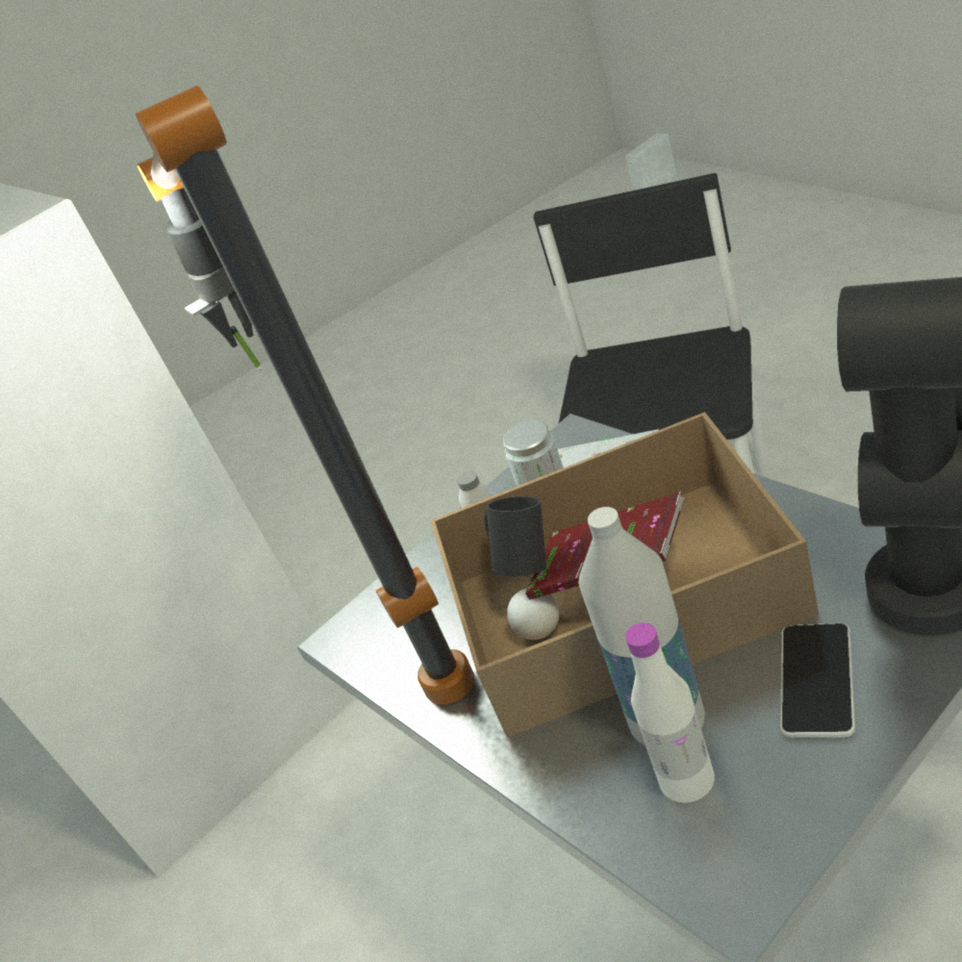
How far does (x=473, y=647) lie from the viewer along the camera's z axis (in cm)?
123.7

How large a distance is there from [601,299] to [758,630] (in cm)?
268.0

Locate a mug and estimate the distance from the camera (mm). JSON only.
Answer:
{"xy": [516, 536], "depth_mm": 1328}

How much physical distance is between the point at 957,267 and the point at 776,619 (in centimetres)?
245.2

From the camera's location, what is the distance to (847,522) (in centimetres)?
137.7

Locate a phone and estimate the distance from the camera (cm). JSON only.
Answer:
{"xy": [817, 681], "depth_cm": 119.1}

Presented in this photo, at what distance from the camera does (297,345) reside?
40.75 inches

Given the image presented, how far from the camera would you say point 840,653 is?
1.211 meters

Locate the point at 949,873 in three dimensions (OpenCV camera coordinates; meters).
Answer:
(0.817, 0.685, 1.868)

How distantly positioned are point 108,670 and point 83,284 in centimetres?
78.1

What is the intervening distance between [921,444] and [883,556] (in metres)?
0.239

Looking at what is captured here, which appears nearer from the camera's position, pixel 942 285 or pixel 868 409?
pixel 942 285

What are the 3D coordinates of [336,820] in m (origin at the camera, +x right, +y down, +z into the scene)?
(-0.321, 0.752, 2.372)

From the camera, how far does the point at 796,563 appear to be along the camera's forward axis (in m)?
1.221

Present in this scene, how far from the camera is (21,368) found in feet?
6.199

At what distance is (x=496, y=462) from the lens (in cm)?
324.1

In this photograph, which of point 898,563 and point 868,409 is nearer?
point 898,563

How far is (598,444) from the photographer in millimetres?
1609

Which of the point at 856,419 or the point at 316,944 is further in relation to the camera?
the point at 856,419
